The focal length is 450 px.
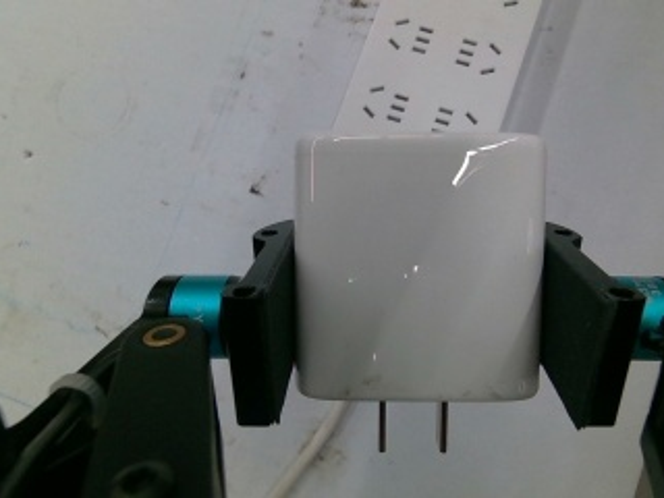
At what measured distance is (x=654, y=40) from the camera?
0.252 metres

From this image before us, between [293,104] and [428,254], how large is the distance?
0.732ft

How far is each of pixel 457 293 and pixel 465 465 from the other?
0.198 metres

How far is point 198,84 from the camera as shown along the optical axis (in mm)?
295

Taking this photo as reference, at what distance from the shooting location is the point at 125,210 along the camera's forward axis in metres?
0.291

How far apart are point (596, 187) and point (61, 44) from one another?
1.160 ft

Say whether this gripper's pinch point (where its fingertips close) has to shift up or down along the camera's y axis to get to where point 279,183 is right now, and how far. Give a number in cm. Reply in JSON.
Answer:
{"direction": "up", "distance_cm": 4.7}

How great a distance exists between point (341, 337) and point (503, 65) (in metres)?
0.210

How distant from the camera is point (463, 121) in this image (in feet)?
0.772

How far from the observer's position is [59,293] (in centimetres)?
29.0

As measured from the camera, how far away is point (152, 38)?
0.305 metres

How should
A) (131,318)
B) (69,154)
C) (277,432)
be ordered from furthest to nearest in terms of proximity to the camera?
(69,154)
(131,318)
(277,432)

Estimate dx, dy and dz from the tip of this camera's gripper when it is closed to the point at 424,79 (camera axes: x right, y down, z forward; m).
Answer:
(0.031, -0.100, 0.130)

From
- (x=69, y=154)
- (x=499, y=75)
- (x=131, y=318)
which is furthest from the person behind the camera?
(x=69, y=154)

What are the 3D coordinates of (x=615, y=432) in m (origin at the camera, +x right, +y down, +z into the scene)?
(0.152, 0.099, 0.228)

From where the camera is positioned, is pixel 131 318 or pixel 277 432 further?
pixel 131 318

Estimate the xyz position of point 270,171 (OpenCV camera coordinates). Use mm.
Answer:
(-37, -47, 279)

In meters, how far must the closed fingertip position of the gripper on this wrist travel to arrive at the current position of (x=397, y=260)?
0.030

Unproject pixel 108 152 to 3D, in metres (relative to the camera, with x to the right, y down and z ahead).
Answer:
(-0.141, -0.061, 0.298)

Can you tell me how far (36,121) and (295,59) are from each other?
0.175m

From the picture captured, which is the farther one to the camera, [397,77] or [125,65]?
[125,65]

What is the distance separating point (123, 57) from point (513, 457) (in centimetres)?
34.2

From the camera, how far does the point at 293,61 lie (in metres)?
0.286

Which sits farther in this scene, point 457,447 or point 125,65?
point 125,65

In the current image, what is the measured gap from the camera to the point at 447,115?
23.7 cm

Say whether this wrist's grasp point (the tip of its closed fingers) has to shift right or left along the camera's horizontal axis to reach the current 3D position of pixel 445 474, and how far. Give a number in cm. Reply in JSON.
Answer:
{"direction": "right", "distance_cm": 4.2}

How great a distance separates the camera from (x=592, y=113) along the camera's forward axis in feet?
0.828
